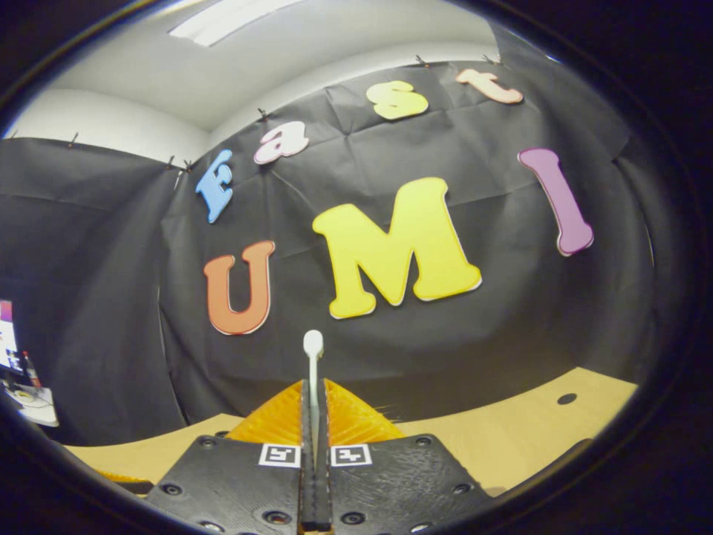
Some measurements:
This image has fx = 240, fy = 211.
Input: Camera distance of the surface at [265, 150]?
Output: 790 millimetres
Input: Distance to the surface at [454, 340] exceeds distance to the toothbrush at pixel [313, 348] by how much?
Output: 330 millimetres
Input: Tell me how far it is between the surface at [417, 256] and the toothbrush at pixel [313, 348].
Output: 442 millimetres
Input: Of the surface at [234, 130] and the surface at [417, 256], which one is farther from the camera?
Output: the surface at [234, 130]
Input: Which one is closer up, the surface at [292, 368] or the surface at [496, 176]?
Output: the surface at [496, 176]
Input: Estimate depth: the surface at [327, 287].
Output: 621 millimetres
